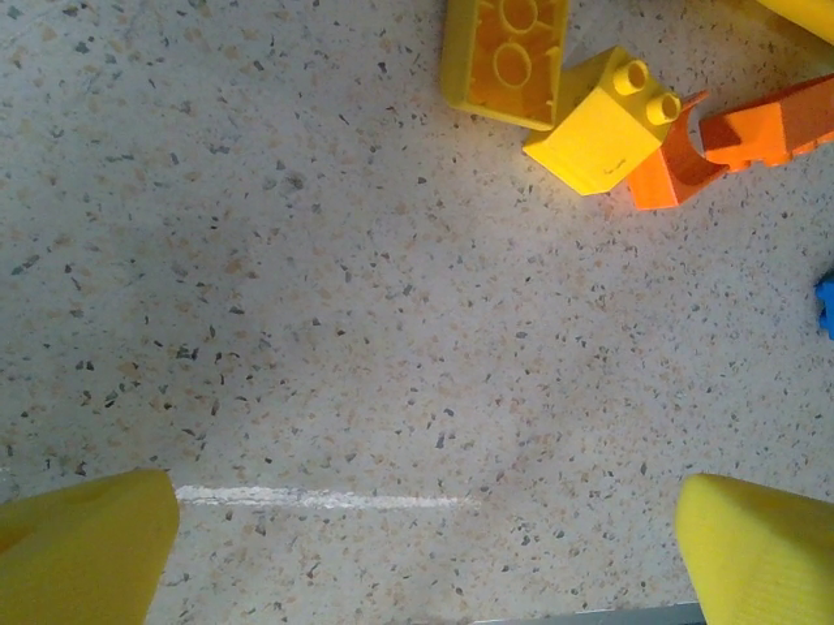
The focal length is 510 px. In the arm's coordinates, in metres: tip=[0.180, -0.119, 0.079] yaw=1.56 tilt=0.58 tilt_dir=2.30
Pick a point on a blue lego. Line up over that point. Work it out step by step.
Blue lego: pixel (828, 304)
Where the gripper would land: (326, 403)
Error right in the picture ≈ 0.247 m
Error up in the picture ≈ 0.024 m
Picture right, in the arm's axes = (cos(yaw), sin(yaw)) = (cos(1.56), sin(1.56)) = (0.011, 1.000)
Picture up, in the arm's axes = (-sin(yaw), cos(yaw)) = (-1.000, 0.011)
Move = error right × picture right + error up × picture up = 0.247 × (0.011, 1.000) + 0.024 × (-1.000, 0.011) = (-0.021, 0.247) m
Target = tip + move = (0.180, -0.119) + (-0.021, 0.247) = (0.159, 0.128) m
Length of the move = √((-0.021)² + 0.247²) = 0.248 m
Lined up to begin with (within 0.02 m)? 0.248 ≥ 0.02, so no
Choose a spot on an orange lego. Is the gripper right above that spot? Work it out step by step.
Orange lego: pixel (770, 125)
Where the gripper would land: (326, 403)
Error right in the picture ≈ 0.159 m
Error up in the picture ≈ 0.094 m
Picture right, in the arm's axes = (cos(yaw), sin(yaw)) = (cos(1.56), sin(1.56)) = (0.011, 1.000)
Picture up, in the arm's axes = (-sin(yaw), cos(yaw)) = (-1.000, 0.011)
Move = error right × picture right + error up × picture up = 0.159 × (0.011, 1.000) + 0.094 × (-1.000, 0.011) = (-0.092, 0.160) m
Target = tip + move = (0.180, -0.119) + (-0.092, 0.160) = (0.088, 0.041) m
Length of the move = √((-0.092)² + 0.160²) = 0.185 m
Lined up (within 0.02 m)? 0.185 ≥ 0.02, so no
